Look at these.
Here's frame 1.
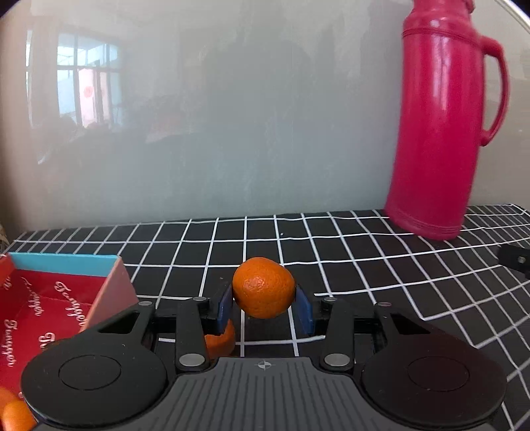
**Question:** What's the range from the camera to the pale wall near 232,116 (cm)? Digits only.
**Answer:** 30.7

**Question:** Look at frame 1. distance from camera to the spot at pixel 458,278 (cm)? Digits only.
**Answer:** 21.0

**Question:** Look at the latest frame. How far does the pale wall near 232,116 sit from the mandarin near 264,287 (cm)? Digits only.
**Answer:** 25.9

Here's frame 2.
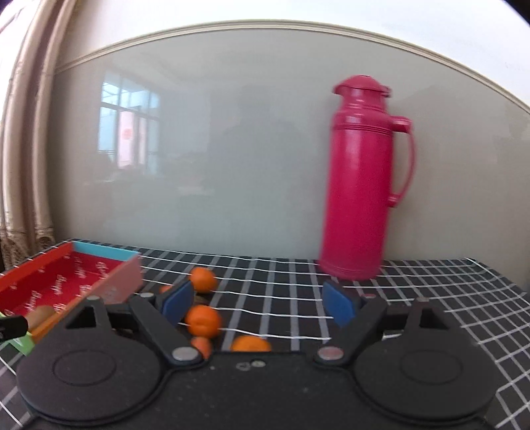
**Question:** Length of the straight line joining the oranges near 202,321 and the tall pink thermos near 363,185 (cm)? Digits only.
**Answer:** 33.0

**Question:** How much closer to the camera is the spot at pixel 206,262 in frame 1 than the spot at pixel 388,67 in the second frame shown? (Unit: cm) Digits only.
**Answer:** 18.0

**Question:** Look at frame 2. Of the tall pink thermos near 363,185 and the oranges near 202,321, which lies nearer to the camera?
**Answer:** oranges

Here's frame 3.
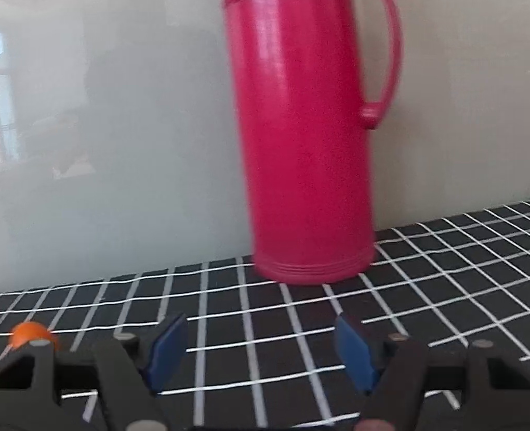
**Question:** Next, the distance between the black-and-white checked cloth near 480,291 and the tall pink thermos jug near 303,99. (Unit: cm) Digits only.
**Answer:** 23.1

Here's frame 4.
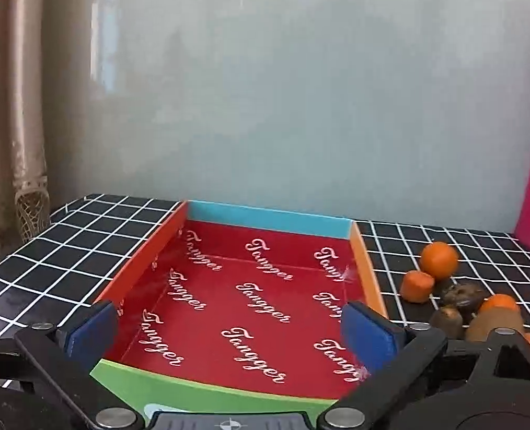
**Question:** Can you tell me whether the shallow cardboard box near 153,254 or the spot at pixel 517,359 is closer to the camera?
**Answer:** spot at pixel 517,359

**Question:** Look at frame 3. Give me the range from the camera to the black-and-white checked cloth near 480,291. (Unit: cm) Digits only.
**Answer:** 30.3

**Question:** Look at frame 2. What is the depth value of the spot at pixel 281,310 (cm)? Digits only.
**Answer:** 33.1

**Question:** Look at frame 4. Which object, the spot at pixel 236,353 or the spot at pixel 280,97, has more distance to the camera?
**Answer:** spot at pixel 280,97

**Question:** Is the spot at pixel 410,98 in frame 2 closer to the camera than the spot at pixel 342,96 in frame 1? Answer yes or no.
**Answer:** no

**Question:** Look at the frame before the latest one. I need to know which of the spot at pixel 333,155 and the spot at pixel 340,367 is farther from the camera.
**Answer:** spot at pixel 333,155

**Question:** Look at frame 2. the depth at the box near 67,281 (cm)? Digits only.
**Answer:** 32.7

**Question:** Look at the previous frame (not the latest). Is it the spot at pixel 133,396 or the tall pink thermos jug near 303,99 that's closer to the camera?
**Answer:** spot at pixel 133,396

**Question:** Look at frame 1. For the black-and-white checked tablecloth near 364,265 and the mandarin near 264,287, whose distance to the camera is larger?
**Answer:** black-and-white checked tablecloth

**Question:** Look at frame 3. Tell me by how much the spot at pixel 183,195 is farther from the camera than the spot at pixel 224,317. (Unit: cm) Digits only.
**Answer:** 11.9

